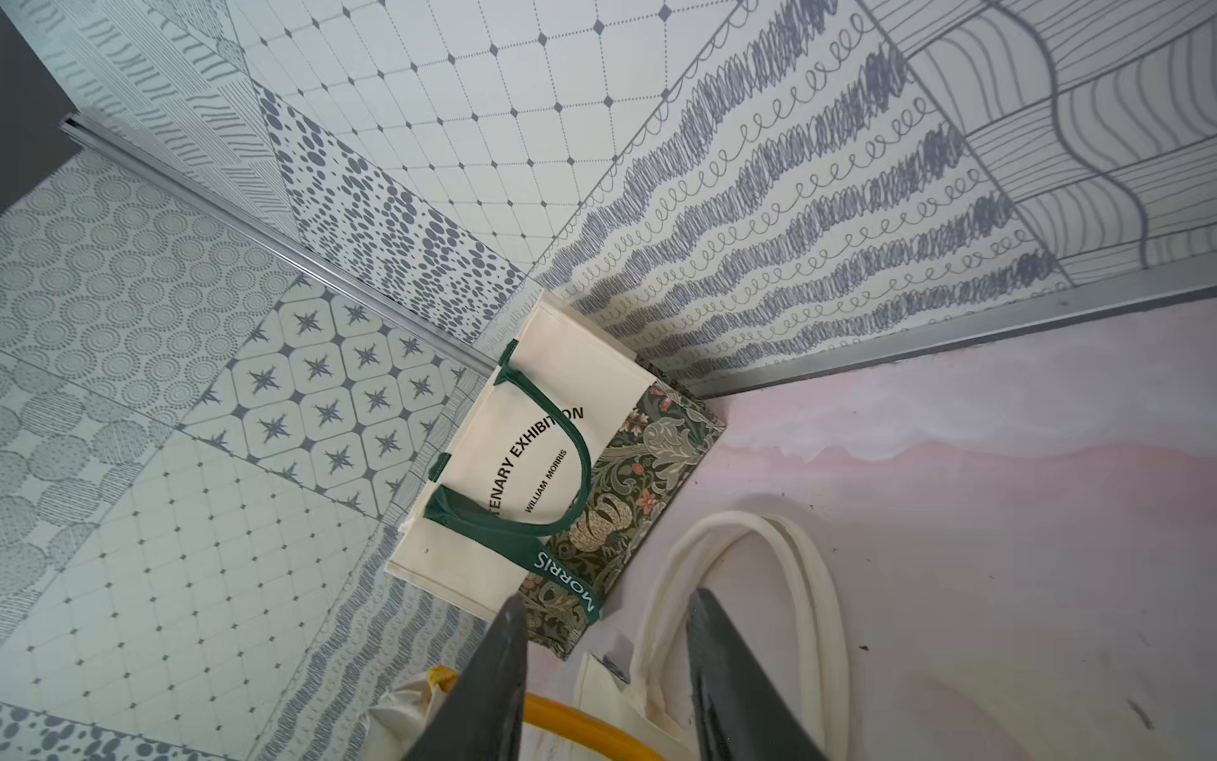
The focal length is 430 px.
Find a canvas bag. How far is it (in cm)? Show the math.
Location: (580, 439)
Endpoints: (467, 610), (636, 356)
Span in the image = sqrt((636 - 467)^2 + (610 - 356)^2) = 305 px
Actual span: about 34.5 cm
Distance = focal length * actual span / span in the image = 430 * 34.5 / 305 = 48.6 cm
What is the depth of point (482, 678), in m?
0.070
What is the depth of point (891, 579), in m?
0.274
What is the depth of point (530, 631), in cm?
52.3
